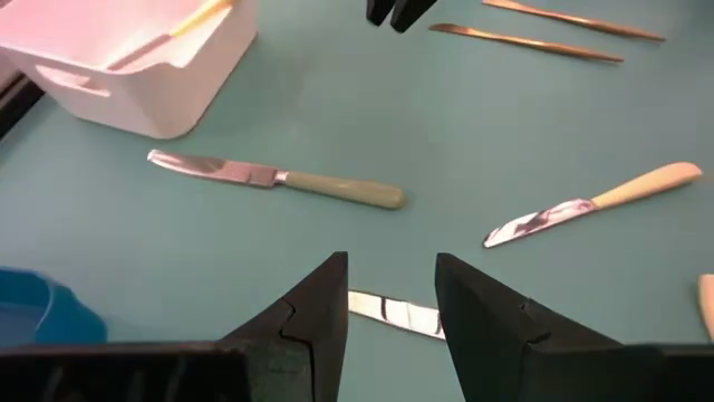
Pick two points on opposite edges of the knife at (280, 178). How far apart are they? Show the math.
Real size ≈ 21.8 cm
Opposite edges: (147, 157), (405, 199)
Size in the image = √((405 - 147)² + (199 - 157)²) = 261 px
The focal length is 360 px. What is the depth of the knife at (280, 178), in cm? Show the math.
Distance from the camera = focal length × real size / size in the image = 360 × 21.8 / 261 = 30.1 cm
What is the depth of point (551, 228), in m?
0.286
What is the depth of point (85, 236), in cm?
26.5
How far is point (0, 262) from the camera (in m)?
0.252
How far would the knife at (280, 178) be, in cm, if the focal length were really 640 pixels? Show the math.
Distance from the camera = focal length × real size / size in the image = 640 × 21.8 / 261 = 53.5 cm
